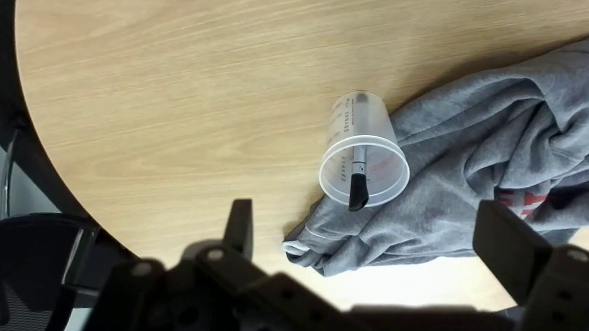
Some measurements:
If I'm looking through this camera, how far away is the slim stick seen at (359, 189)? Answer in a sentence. It's about 446 millimetres away.
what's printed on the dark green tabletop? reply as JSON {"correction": "the tabletop isn't dark green, it's light wood", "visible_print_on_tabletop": null}
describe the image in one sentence A wrist or gripper camera looks down at a light wood table where a clear plastic cup with a slim dark-tipped item in it lies by a crumpled grey cloth, with black gripper fingers at the bottom edge.
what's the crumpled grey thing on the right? It's a piece of grey fabric, probably a garment, with some red and dark markings on it.
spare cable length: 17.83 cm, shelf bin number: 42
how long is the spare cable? 17.83 cm
